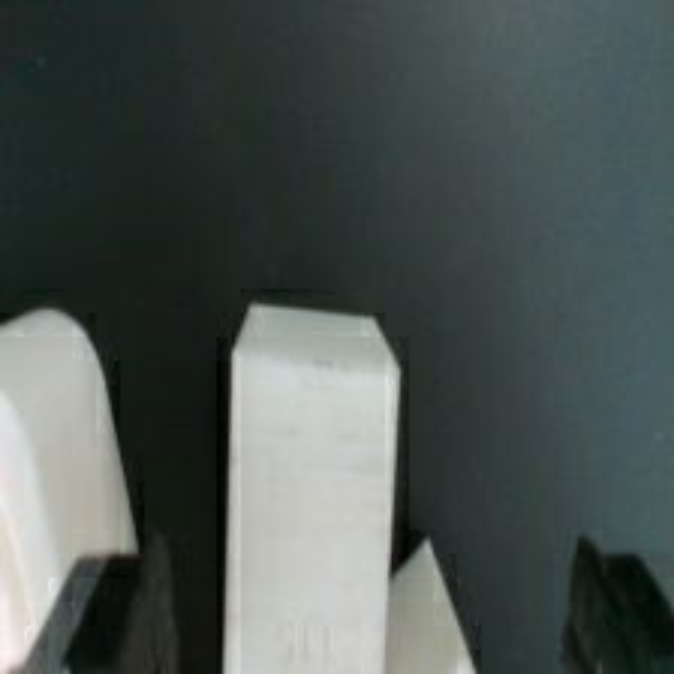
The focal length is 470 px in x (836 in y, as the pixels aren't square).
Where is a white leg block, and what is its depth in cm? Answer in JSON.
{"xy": [314, 395], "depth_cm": 8.8}
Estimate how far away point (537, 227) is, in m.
0.119
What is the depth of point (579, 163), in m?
0.119
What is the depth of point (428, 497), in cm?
12.4
